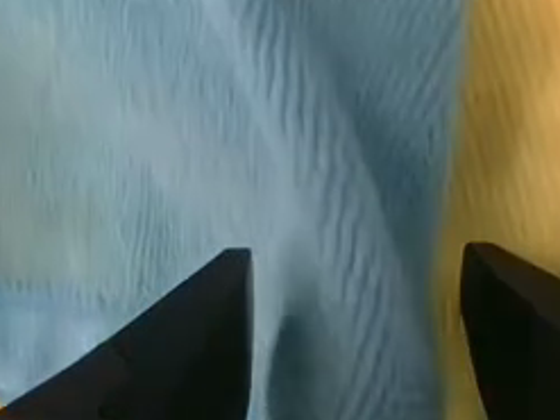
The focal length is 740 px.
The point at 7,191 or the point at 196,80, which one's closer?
the point at 196,80

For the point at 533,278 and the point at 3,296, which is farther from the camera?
the point at 3,296

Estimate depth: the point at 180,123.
13.6 cm

